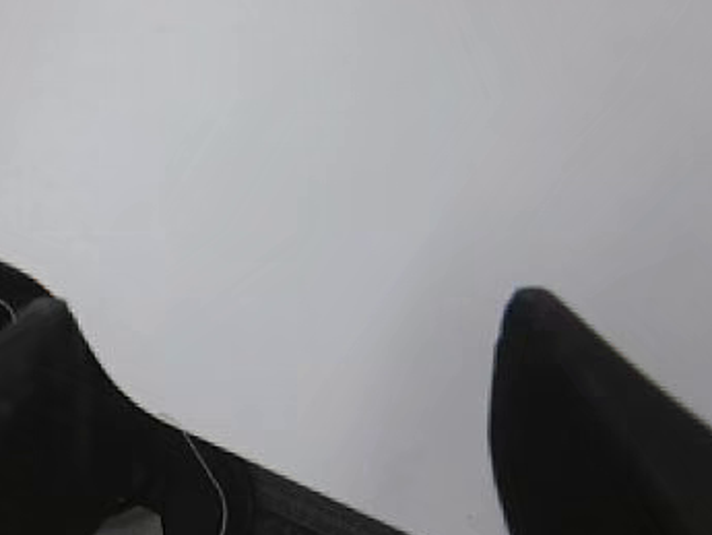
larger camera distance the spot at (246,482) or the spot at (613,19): spot at (246,482)
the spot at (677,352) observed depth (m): 0.33
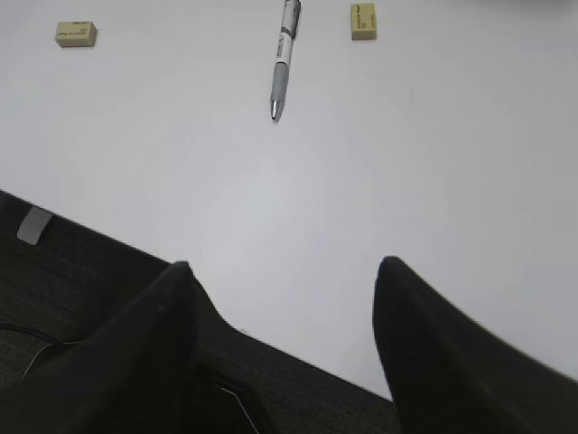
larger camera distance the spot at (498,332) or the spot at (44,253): spot at (44,253)
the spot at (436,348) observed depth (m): 0.08
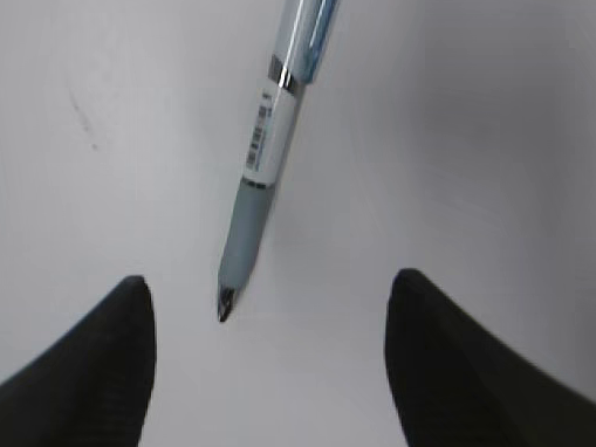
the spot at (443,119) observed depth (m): 0.19
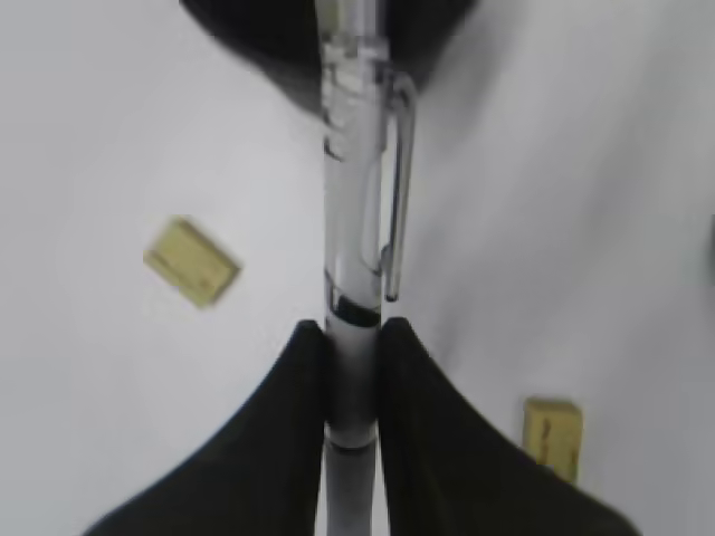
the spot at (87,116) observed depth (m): 0.22
